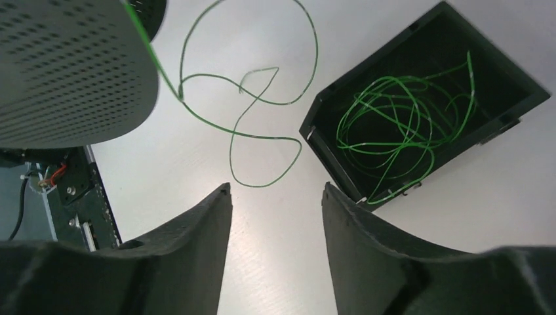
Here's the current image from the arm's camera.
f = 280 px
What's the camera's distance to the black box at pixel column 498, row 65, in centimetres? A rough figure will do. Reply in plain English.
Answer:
The camera sees the black box at pixel column 498, row 65 at a depth of 23 centimetres.
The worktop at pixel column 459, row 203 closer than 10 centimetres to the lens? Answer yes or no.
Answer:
no
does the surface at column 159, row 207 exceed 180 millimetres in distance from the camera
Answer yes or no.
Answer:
yes
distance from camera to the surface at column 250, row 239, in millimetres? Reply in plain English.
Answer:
Seen from the camera, the surface at column 250, row 239 lies at a depth of 361 millimetres.
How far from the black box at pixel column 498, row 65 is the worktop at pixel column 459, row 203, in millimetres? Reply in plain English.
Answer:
The 3D distance between the worktop at pixel column 459, row 203 and the black box at pixel column 498, row 65 comes to 137 millimetres.
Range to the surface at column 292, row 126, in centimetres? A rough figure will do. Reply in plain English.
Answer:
Relative to the camera, the surface at column 292, row 126 sits at a depth of 37 centimetres.
